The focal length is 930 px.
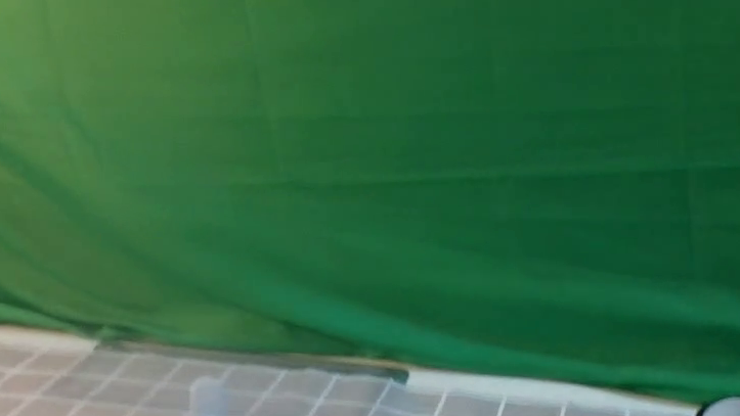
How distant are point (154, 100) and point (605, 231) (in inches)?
15.18

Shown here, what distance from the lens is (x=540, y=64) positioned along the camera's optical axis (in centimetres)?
68.0

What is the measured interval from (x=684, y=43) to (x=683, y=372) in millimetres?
255

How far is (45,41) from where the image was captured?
2.665ft

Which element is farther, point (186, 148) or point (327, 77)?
point (186, 148)

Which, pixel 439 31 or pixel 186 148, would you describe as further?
pixel 186 148

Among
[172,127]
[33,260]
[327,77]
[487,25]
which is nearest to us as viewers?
[487,25]

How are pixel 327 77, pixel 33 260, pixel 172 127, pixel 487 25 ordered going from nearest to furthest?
pixel 487 25
pixel 327 77
pixel 172 127
pixel 33 260

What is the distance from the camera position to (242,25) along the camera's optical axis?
746 millimetres

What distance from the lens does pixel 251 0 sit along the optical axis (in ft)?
2.417

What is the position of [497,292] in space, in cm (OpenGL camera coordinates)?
(10.4, -6.9, -74.6)

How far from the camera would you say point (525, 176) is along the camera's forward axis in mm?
711

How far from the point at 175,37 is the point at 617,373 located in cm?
44.6

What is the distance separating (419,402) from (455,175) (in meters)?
0.183

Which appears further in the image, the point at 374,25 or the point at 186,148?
the point at 186,148

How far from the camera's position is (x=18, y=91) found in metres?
0.837

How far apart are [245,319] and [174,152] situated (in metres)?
0.157

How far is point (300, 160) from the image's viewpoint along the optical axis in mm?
767

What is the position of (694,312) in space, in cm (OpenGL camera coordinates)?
(24.8, -8.0, -69.5)

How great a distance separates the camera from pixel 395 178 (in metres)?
0.746

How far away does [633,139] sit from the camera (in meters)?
0.675

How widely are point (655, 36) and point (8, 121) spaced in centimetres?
55.7

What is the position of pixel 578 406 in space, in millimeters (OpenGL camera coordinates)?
(163, -155, -709)
